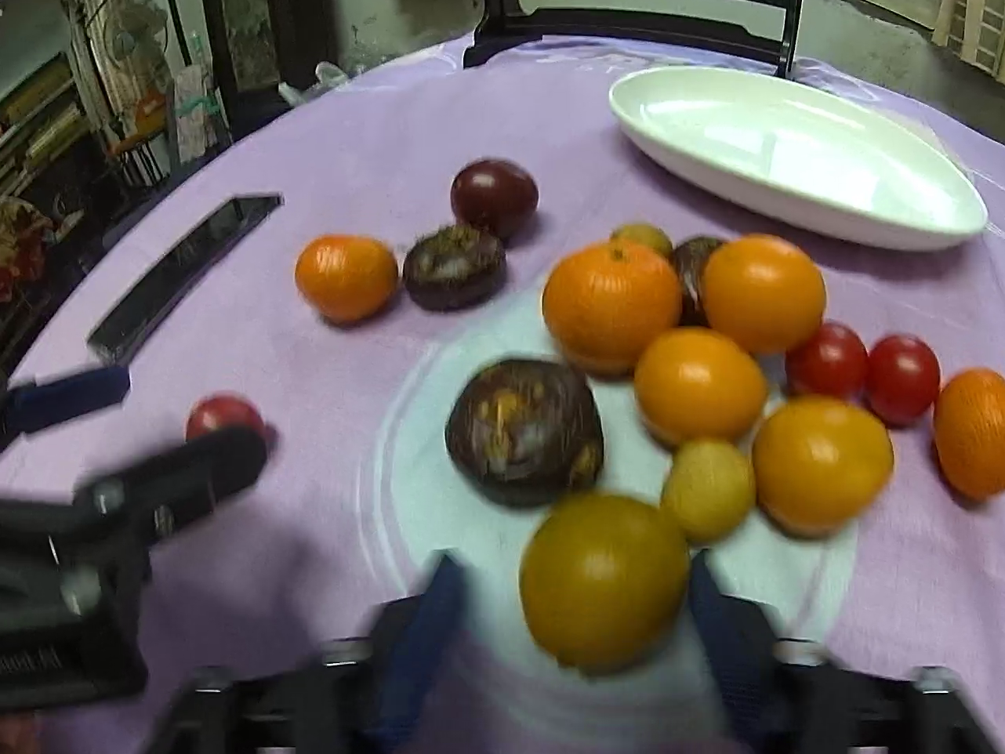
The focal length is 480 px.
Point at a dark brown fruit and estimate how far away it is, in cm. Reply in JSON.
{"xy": [525, 428], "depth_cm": 12.5}
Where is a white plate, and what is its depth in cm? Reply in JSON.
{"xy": [800, 155], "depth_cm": 25.8}
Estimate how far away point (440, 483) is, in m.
0.140
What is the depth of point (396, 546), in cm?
12.9
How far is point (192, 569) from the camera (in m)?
0.123
